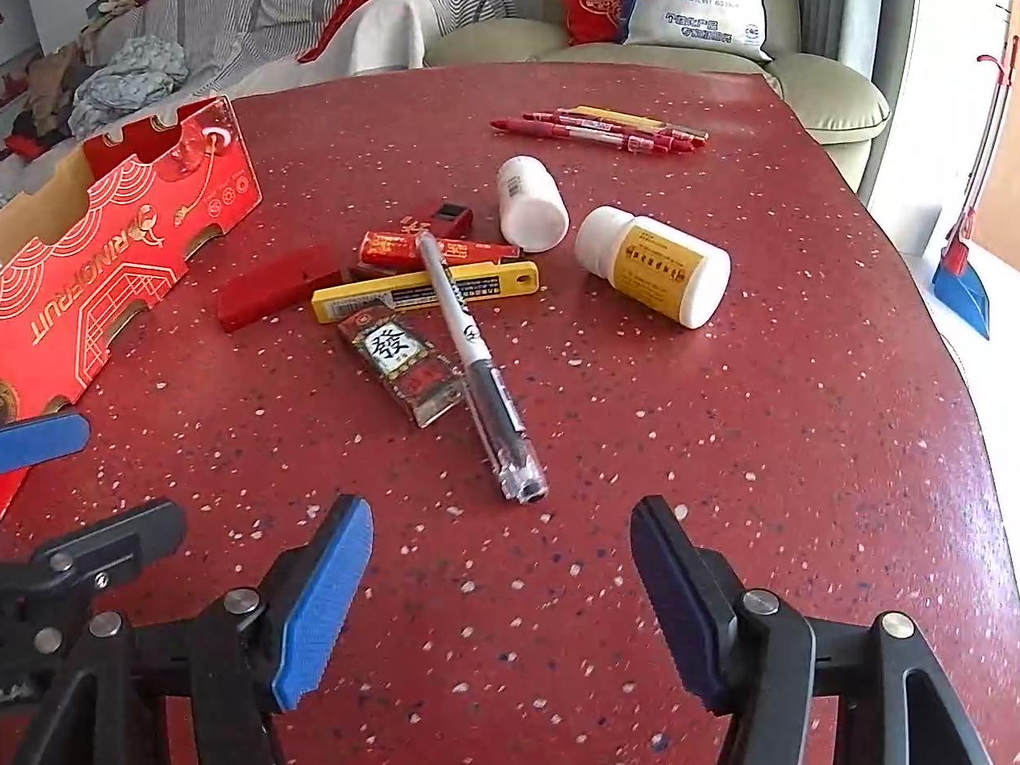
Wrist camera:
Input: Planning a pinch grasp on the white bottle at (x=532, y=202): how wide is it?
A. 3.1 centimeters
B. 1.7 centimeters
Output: A
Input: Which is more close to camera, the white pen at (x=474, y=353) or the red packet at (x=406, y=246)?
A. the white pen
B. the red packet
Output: A
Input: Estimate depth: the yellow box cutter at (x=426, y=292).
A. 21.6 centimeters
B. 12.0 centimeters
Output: A
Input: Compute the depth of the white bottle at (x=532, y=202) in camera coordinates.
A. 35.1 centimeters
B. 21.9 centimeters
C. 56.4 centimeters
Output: B
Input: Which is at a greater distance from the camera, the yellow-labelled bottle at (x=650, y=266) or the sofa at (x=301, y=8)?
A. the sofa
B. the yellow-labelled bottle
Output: A
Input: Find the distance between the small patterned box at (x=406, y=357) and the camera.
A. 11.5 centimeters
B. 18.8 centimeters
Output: B
